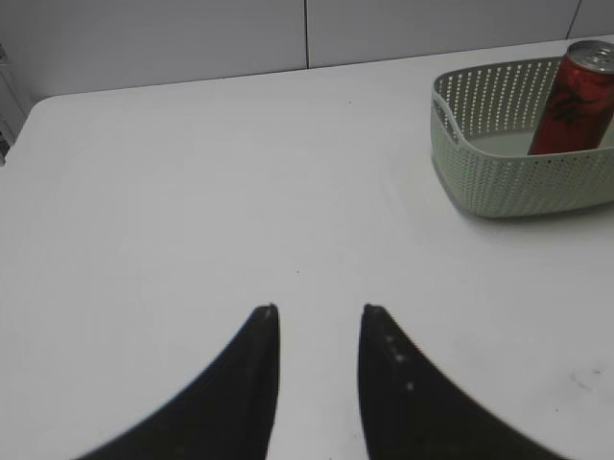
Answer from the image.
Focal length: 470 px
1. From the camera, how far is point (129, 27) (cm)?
I'd estimate 59.9 centimetres.
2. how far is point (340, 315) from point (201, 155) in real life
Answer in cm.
It's about 26.1 centimetres.
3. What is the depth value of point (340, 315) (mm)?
Around 376 millimetres.
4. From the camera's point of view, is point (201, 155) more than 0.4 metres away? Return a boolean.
True
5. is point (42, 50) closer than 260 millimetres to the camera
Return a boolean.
False
